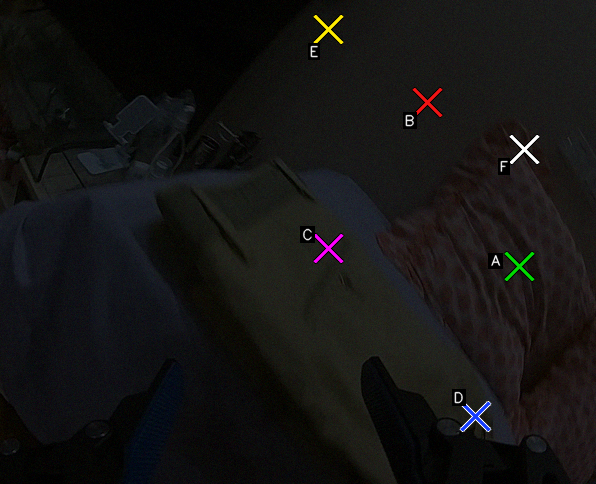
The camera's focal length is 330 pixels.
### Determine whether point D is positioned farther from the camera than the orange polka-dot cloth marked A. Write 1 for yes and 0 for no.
0

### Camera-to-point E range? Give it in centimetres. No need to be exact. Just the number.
65

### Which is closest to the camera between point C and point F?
point C

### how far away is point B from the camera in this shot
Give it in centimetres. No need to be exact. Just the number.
63

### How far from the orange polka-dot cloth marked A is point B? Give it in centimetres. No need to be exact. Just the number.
39

